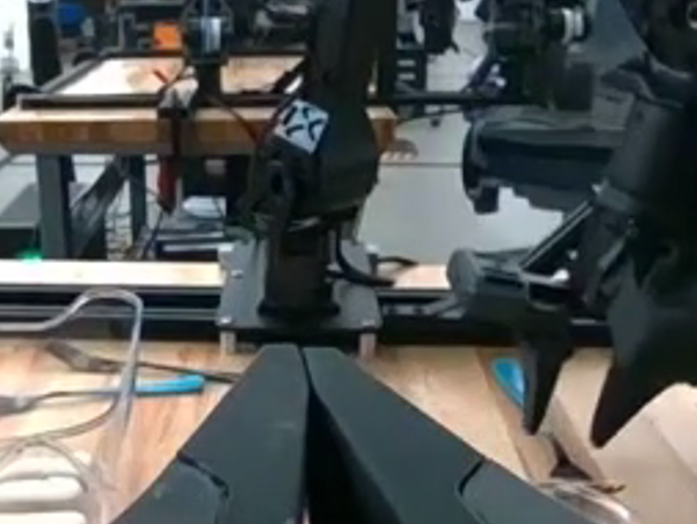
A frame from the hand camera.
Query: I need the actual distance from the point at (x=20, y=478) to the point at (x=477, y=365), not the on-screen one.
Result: 34.0 cm
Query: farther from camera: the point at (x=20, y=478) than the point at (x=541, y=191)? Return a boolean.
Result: false
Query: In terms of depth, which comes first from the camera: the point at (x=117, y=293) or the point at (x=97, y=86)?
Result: the point at (x=117, y=293)
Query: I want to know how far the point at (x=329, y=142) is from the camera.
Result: 64.5 cm
